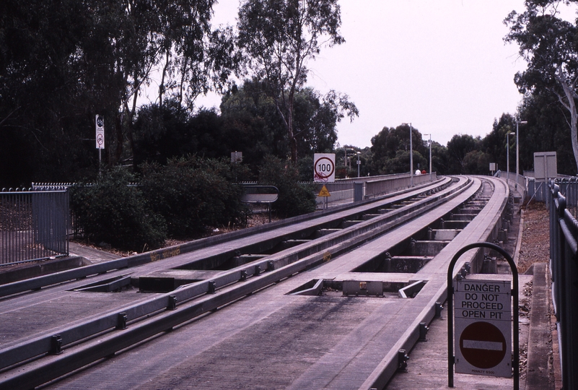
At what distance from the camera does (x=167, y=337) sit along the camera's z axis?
8.26 meters

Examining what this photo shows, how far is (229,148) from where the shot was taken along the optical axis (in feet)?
159

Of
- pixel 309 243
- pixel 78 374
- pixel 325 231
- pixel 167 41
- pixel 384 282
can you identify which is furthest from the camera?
pixel 167 41

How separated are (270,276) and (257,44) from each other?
1655 inches

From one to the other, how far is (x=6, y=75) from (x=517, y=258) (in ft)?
82.2

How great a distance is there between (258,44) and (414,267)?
39183 mm

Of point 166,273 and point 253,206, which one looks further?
point 253,206

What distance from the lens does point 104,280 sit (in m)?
12.1

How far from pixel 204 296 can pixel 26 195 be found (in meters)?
5.58

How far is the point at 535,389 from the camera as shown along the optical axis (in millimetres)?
5871

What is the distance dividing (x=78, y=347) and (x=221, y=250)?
875 cm

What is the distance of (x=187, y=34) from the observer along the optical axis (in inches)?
1751

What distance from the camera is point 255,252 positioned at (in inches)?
680

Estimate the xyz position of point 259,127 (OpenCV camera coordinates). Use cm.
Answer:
(-269, -613, 5938)

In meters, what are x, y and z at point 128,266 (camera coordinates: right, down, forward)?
(-3.34, 1.50, 13.65)

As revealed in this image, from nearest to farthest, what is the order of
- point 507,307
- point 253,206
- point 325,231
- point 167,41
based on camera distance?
point 507,307 < point 325,231 < point 253,206 < point 167,41

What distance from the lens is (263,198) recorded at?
23.5 meters

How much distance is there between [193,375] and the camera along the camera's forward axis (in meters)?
6.68

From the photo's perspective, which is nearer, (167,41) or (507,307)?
(507,307)

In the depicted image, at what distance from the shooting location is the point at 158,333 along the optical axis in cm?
838

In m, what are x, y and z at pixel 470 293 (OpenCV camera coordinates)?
(1.58, 0.86, 5.72)

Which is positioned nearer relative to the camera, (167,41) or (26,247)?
(26,247)

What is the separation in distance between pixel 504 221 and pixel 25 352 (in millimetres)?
26141
